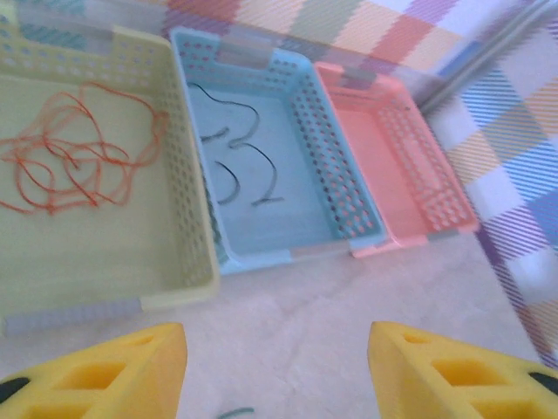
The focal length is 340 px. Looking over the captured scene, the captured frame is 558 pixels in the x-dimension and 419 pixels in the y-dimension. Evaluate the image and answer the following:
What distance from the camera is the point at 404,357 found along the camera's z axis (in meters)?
0.071

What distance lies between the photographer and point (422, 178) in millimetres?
588

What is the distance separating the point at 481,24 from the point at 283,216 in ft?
1.743

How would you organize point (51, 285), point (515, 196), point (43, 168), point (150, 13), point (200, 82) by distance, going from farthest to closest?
point (515, 196) > point (200, 82) > point (150, 13) > point (43, 168) > point (51, 285)

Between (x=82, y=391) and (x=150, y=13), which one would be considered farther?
(x=150, y=13)

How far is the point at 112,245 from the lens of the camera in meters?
0.334

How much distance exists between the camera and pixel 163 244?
35.7 centimetres

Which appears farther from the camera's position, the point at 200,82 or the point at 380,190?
the point at 380,190

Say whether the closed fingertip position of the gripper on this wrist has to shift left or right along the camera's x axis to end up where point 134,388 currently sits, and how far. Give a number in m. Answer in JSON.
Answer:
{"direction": "left", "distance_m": 0.026}

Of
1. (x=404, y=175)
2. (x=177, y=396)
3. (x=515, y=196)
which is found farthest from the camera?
(x=515, y=196)

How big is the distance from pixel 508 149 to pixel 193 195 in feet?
2.119

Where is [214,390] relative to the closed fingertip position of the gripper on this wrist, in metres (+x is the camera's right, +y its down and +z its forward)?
(-0.057, 0.134, 0.228)

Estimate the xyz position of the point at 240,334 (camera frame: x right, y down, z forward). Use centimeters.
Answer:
(-3.5, 12.9, 35.6)

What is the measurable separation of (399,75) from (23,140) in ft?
2.108

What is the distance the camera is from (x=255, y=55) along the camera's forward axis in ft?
1.520

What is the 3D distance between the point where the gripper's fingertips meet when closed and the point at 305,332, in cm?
32.0

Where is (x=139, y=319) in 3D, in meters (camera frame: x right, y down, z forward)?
(-0.126, 0.102, 0.318)

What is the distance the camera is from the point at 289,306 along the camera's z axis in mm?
398

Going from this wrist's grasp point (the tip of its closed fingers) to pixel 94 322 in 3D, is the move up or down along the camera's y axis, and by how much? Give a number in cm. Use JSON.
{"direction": "down", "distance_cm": 6.4}

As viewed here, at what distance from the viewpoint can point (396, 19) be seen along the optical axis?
54.5cm

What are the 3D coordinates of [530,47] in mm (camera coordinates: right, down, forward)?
(474, -301, 627)

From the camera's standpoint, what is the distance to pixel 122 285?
1.057 ft

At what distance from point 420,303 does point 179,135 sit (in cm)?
40.7

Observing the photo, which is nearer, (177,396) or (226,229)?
(177,396)

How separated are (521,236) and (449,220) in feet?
0.735

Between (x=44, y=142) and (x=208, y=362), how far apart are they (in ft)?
0.903

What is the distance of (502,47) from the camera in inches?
25.43
